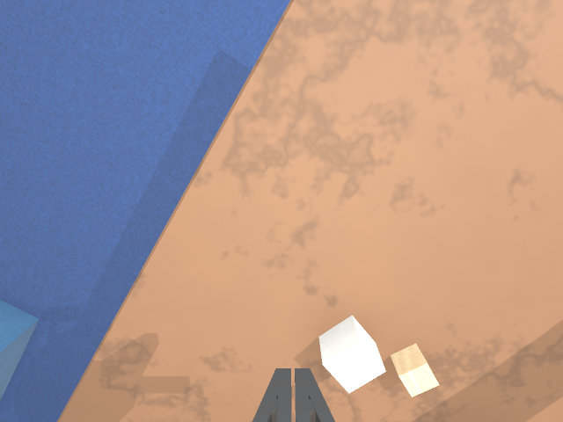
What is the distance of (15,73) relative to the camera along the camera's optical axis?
1074 mm

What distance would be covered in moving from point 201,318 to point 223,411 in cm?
9.1

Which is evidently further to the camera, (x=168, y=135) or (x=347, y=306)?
(x=168, y=135)

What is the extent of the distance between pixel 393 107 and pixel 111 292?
1.336 metres

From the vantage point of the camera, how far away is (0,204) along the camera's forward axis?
1.200 meters

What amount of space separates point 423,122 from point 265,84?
0.103 m

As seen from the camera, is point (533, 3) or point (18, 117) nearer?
point (533, 3)

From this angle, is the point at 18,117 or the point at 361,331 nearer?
the point at 361,331

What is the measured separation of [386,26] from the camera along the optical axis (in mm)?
205

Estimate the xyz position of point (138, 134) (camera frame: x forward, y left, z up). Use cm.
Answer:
(112.0, 46.2, 24.9)

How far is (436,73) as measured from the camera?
0.695ft

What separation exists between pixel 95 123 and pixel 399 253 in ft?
3.759

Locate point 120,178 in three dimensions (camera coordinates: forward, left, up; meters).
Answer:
(1.165, 0.543, 0.108)

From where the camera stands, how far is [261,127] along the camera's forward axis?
22.4cm

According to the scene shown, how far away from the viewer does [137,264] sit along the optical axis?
49.44 inches

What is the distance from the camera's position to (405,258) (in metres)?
0.248

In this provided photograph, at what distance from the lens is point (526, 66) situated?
21.0 cm

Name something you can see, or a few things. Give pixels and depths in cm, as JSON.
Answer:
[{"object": "cube", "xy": [350, 354], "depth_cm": 23.5}, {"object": "block", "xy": [413, 370], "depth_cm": 24.9}]
